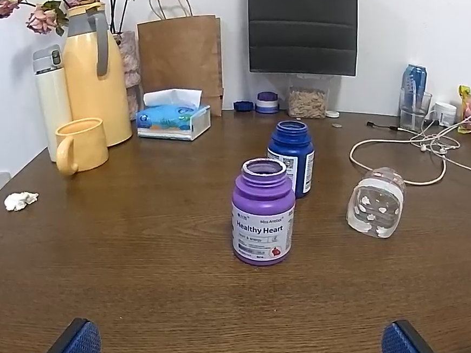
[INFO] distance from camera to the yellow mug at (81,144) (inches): 20.9
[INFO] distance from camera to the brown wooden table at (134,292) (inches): 12.4
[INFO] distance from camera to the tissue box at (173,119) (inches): 25.3
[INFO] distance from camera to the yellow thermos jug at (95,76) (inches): 21.9
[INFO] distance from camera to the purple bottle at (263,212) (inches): 12.2
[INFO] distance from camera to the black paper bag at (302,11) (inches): 24.8
